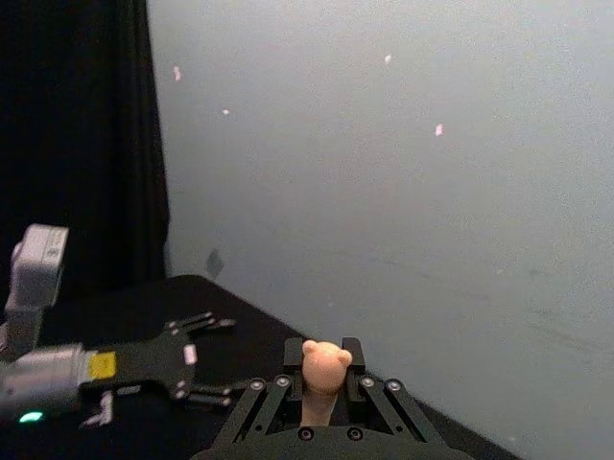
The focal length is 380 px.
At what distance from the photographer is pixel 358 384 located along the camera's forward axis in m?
0.14

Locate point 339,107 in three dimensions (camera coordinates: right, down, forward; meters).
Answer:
(0.050, -0.176, 0.542)

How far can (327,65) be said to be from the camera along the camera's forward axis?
54.5 cm

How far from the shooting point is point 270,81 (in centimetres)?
63.3

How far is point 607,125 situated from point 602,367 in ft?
0.77

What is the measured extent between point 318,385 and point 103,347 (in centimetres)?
28.6

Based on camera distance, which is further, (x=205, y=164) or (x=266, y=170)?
(x=205, y=164)

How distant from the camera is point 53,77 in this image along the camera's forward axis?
31.63 inches

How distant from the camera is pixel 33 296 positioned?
24.4 centimetres

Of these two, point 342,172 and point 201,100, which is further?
point 201,100

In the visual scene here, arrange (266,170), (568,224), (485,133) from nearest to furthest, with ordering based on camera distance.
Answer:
1. (568,224)
2. (485,133)
3. (266,170)

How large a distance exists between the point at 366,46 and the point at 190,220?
573 millimetres

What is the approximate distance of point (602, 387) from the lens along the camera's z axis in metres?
0.37

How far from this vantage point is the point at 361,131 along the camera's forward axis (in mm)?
525

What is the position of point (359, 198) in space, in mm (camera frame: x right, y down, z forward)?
(79, -45, 545)

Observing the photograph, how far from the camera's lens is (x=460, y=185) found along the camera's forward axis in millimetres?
440

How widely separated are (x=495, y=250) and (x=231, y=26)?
1.909 feet

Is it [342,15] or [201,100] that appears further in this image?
[201,100]

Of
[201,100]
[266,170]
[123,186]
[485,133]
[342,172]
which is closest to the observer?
[485,133]

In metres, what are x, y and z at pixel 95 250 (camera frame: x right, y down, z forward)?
(-0.518, 0.051, 0.929)

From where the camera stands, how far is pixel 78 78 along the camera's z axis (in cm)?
83.1

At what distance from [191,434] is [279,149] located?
0.44 m

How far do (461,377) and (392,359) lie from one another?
10.1 cm
